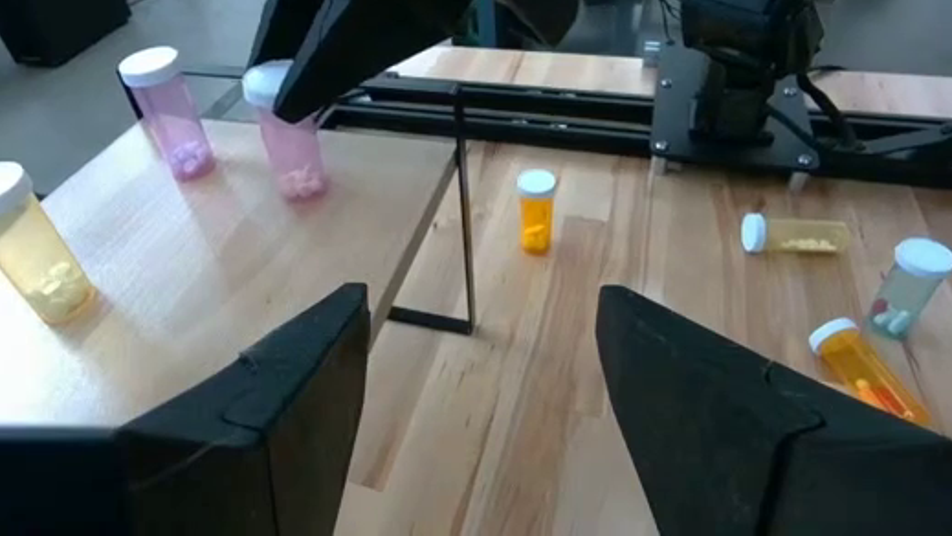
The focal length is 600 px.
Operator: In the left-right direction, how far is the pink bottle @ x=149, y=68 from the fingers? Answer in a sentence.
Robot: The left/right gap between the gripper fingers and the pink bottle @ x=149, y=68 measures 5.6 in to the left.
Operator: The pink bottle @ x=149, y=68 — how far ahead of the fingertips along the approach axis? Answer in a sentence.
Robot: The pink bottle @ x=149, y=68 lies ahead of the gripper tips, along the gripper axis, by 7.0 in.
